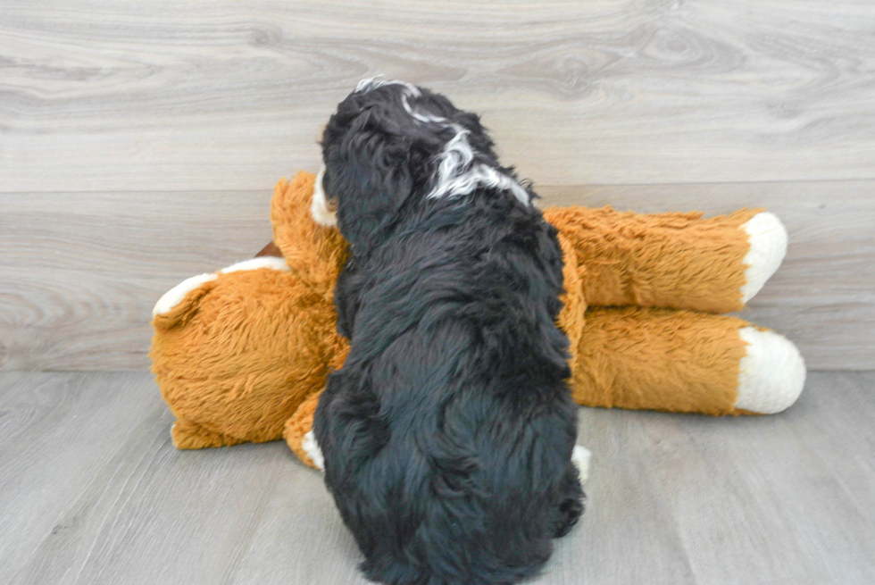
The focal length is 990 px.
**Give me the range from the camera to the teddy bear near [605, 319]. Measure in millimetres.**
947 mm

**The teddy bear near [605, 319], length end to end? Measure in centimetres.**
58.0 cm

